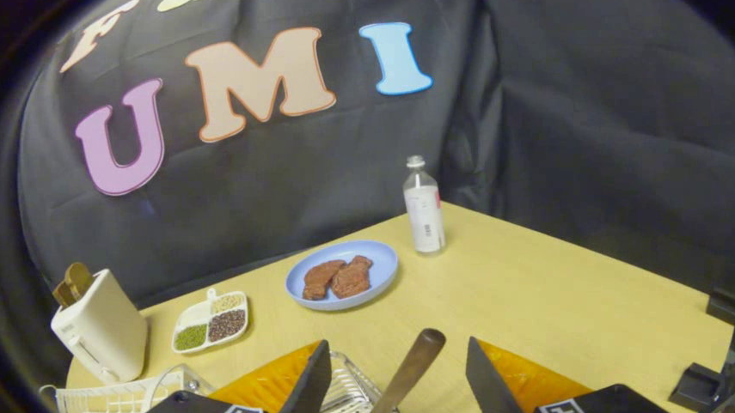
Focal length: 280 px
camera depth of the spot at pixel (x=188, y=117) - 58.6 cm.
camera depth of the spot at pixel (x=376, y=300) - 41.2 cm.
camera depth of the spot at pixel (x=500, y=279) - 38.9 cm.
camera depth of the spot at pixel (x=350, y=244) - 59.8 cm.
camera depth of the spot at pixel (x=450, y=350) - 27.1 cm.
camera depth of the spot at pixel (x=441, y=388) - 21.9 cm.
